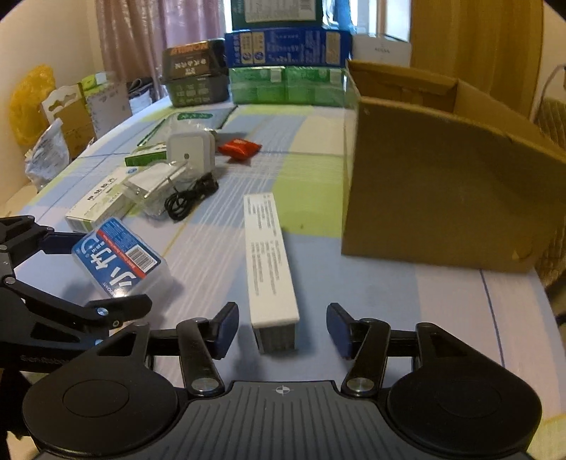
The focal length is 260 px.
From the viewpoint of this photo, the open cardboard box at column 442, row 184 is 16 cm away.
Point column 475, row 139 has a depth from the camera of 13 cm.
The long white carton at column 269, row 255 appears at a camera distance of 17 cm.
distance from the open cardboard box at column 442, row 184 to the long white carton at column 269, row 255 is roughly 13 cm
